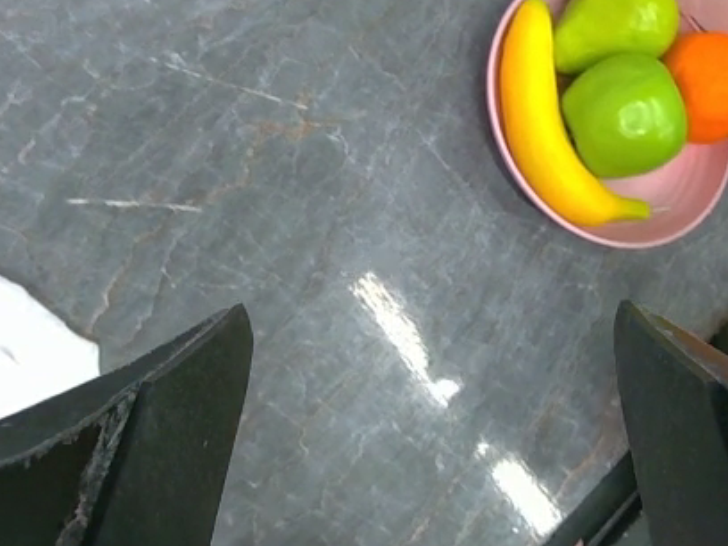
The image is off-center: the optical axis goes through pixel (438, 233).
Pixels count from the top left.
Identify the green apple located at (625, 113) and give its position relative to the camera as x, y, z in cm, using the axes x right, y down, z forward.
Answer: (11.2, -7.2, 42.0)
